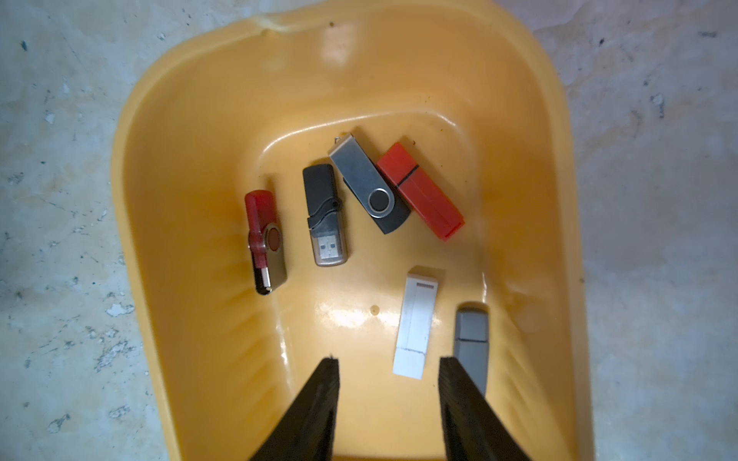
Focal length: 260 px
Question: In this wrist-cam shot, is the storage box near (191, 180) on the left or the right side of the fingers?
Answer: I'm going with left.

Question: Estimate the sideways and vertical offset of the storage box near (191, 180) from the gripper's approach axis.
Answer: The gripper should go 8.8 cm to the left and 5.2 cm up.

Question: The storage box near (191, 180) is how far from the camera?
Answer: Depth: 12.0 cm.

